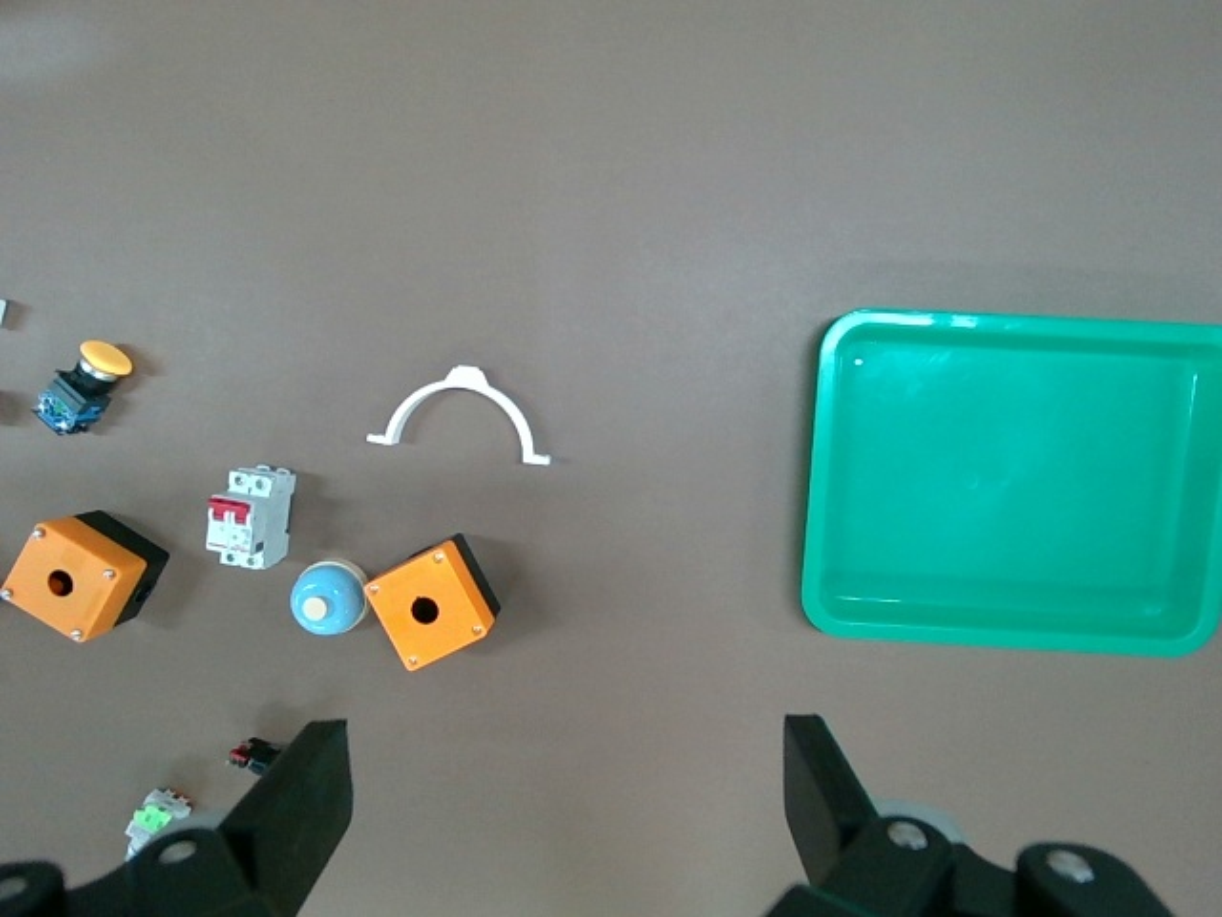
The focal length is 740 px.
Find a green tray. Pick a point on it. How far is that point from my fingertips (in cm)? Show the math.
Where the fingertips would meet: pixel (566, 730), depth ~ 16.4 cm
Green tray: pixel (821, 480), depth ~ 58.7 cm
Forward = object depth - fingertip depth = 58.7 - 16.4 = 42.3 cm
Right of the fingertips ~ 17.5 cm
Down from the fingertips ~ -4.5 cm
Distance = sqrt(forward**2 + right**2 + down**2) = sqrt(42.3**2 + 17.5**2 + (-4.5)**2) = 46.0 cm
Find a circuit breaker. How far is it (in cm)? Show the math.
Position in the image: (252, 520)
Opposite edges: (243, 568), (254, 467)
Size in pixels = sqrt((254 - 243)**2 + (568 - 467)**2) = 102 px
Real size ~ 8.1 cm
Distance = focal length * real size / size in pixels = 740 * 8.1 / 102 = 58.8 cm
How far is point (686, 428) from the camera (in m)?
0.61
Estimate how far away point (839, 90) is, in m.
0.58
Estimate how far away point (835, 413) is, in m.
0.61
